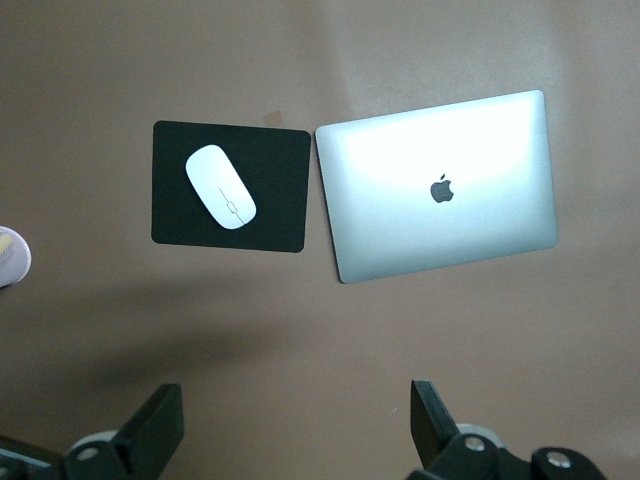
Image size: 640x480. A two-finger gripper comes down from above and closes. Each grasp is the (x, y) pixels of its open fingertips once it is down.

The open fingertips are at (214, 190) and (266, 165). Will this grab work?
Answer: No

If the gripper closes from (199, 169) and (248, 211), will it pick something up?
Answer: No

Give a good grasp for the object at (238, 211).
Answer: [[198, 203], [247, 173]]

